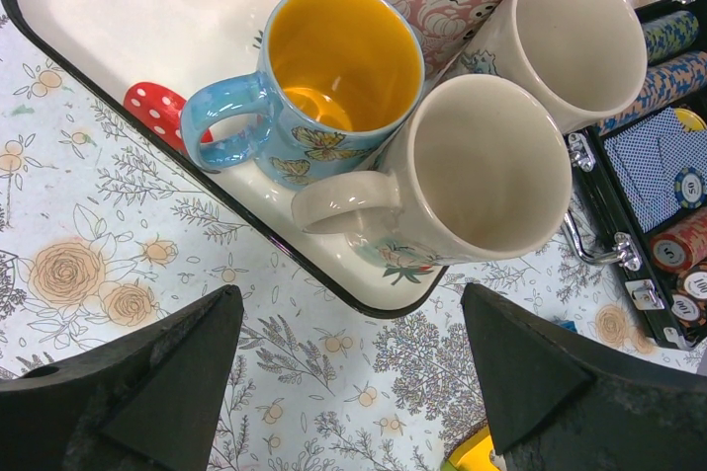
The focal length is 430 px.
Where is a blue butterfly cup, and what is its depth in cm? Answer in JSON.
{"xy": [327, 96], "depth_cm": 31.6}
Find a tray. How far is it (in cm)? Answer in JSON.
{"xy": [182, 44], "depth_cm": 30.4}
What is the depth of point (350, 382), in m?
0.312
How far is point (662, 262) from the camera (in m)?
0.398
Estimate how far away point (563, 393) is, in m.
0.078
